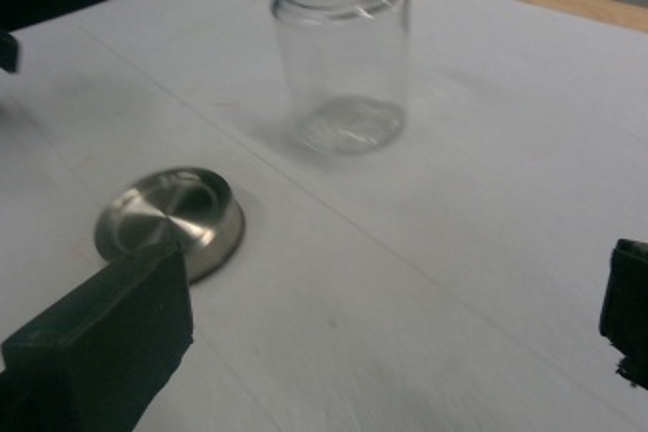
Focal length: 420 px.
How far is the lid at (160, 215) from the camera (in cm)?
23.9
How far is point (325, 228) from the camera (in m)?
0.226
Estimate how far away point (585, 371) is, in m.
0.165
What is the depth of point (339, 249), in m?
0.215
